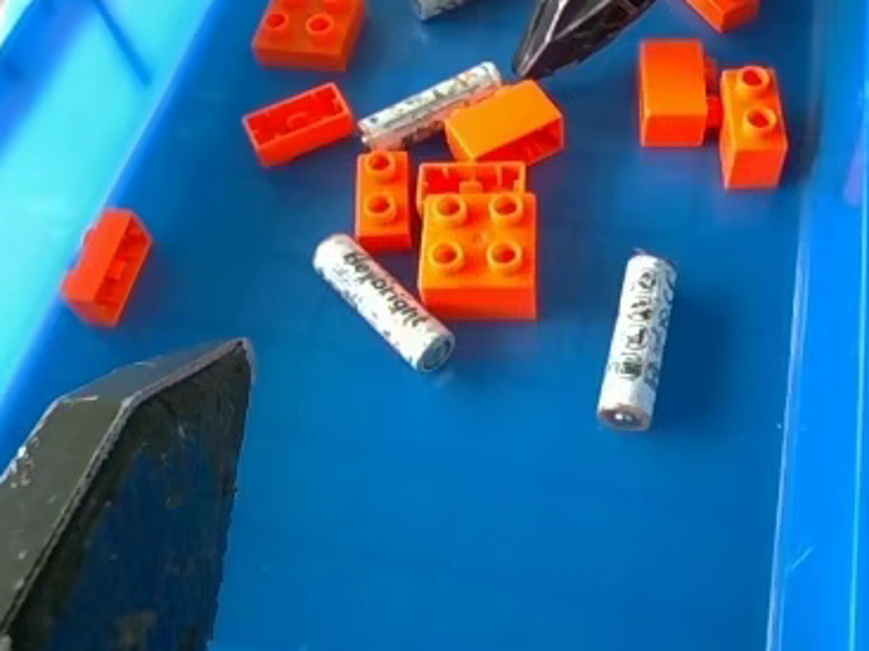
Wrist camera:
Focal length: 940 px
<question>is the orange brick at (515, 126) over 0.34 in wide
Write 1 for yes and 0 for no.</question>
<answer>1</answer>
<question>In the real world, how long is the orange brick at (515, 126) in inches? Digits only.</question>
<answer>1.2</answer>
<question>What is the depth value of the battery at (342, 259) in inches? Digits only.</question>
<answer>9.9</answer>
